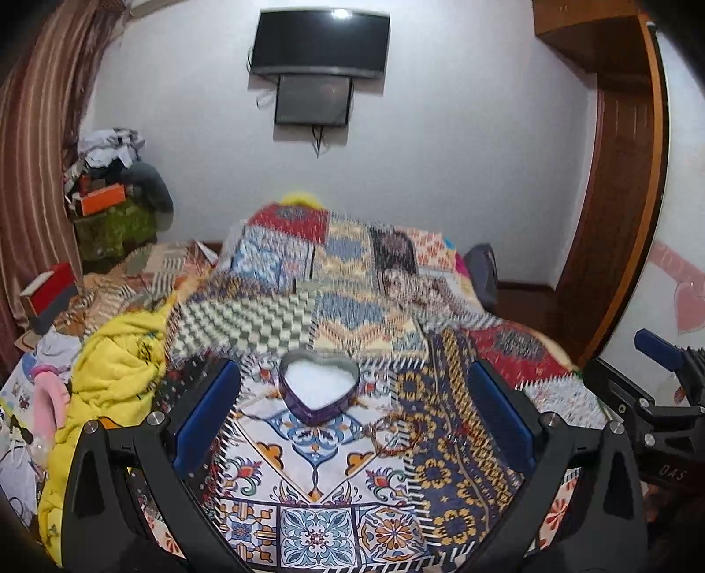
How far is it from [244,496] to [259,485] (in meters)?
0.02

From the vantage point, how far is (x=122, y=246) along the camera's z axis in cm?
91.3

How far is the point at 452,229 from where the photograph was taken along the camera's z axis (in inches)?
64.52

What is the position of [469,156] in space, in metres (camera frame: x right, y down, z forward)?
(0.704, -0.771, 1.405)

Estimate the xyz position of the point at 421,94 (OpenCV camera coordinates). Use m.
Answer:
(0.383, -1.061, 1.217)

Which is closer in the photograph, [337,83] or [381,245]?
[381,245]

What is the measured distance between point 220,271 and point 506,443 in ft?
2.15

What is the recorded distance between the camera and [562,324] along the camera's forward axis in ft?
5.19

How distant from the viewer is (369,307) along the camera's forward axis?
18.21 inches

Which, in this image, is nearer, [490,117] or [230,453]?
[230,453]

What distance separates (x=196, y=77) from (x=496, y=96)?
1.81 m

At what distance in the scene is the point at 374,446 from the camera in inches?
10.16

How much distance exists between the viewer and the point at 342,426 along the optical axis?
27.8 cm

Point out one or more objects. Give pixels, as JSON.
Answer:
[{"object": "beaded bracelet", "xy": [395, 434]}]

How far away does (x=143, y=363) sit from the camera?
36.3cm

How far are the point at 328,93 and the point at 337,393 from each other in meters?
1.40

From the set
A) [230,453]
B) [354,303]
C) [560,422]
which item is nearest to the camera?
[560,422]

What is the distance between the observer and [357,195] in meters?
1.50
